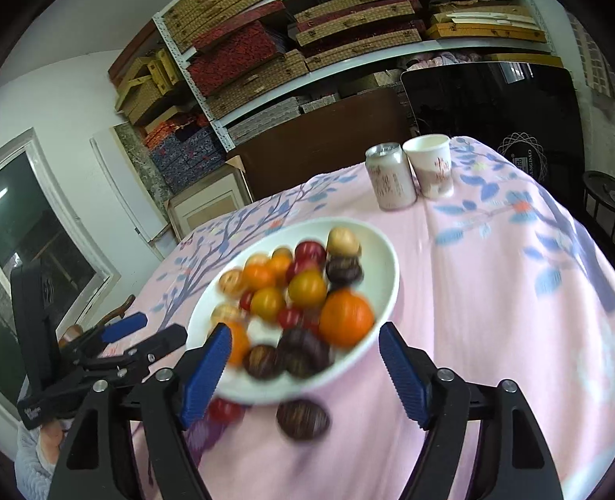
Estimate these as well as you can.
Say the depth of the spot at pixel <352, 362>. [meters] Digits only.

0.158

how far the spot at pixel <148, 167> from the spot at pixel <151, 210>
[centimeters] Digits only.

31.5

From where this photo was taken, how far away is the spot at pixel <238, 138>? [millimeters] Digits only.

1168

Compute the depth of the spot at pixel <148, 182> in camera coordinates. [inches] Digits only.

52.5

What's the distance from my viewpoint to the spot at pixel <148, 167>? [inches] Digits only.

52.5

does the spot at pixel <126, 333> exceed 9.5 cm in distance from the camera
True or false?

true

